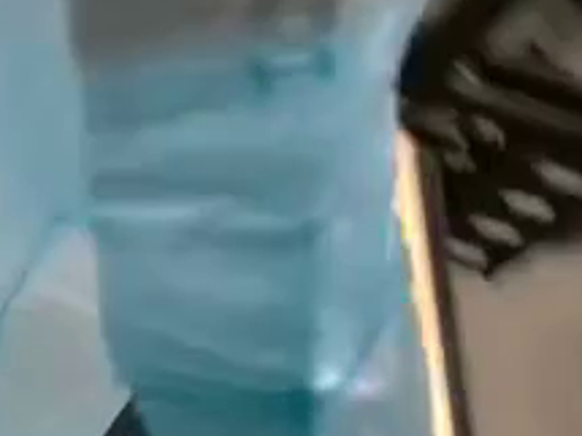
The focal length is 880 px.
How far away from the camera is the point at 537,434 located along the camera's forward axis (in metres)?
1.710

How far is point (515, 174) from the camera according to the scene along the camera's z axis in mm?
803

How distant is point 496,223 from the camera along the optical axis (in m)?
0.854

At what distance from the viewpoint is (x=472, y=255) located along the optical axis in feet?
2.945

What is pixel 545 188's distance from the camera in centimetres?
81.5

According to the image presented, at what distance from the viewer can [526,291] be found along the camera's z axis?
190.3 centimetres

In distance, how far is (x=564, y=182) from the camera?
80.9 centimetres

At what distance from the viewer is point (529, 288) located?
6.275 ft
